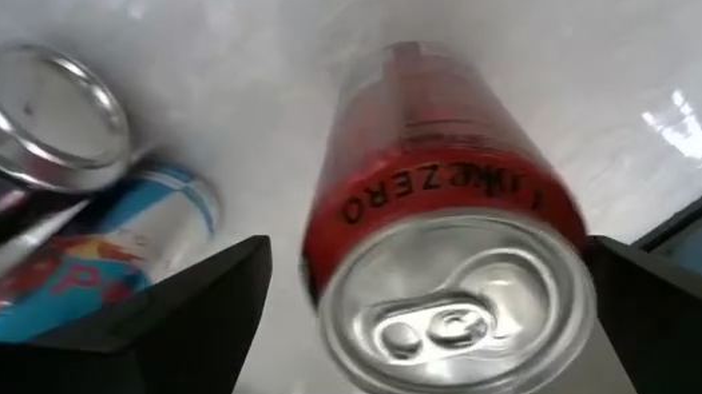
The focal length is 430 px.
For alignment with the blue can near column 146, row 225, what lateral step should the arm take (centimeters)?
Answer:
left by 10 cm
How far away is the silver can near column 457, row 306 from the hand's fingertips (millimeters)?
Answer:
about 27 mm
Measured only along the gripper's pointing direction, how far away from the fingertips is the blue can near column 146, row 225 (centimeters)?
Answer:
about 5 cm
